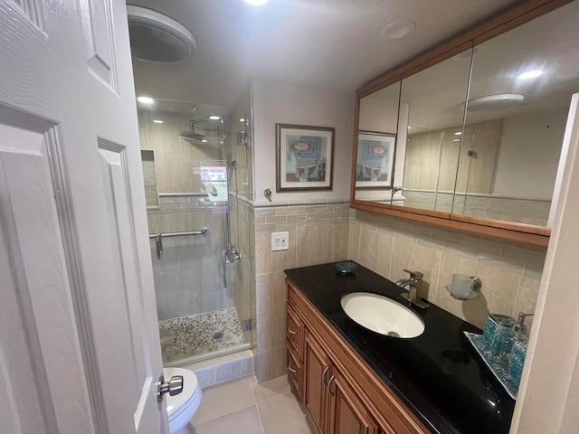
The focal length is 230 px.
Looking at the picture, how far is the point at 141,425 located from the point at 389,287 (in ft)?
4.20

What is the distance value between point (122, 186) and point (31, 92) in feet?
0.99

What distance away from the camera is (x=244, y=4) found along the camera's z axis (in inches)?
31.2

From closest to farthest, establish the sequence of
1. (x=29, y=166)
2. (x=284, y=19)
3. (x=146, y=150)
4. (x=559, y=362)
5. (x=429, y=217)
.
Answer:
(x=29, y=166), (x=559, y=362), (x=284, y=19), (x=429, y=217), (x=146, y=150)

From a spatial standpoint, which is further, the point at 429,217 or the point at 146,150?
the point at 146,150

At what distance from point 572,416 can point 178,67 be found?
1.75 m

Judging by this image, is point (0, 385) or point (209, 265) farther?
point (209, 265)

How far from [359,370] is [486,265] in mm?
698

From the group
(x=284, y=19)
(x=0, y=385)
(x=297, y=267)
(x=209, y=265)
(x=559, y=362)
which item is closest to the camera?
(x=0, y=385)

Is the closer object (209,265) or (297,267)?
(297,267)

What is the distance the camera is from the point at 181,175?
87.0 inches

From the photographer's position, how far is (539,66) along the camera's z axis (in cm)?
75

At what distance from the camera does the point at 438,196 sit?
1.08 metres

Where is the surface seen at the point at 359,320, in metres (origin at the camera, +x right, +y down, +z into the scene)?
(0.40, 0.59, 1.29)

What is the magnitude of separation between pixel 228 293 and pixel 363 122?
2.18m

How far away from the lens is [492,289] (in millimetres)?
958

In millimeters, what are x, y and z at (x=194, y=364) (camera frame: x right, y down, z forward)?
(-733, 1146, 1764)

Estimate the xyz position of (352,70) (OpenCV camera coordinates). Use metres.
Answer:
(0.35, -0.82, 1.27)

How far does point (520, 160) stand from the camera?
81 cm

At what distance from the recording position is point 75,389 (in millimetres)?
325

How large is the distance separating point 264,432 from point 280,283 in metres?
0.90

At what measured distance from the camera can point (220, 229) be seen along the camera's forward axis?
2.44m

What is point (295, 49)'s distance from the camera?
1.07 metres
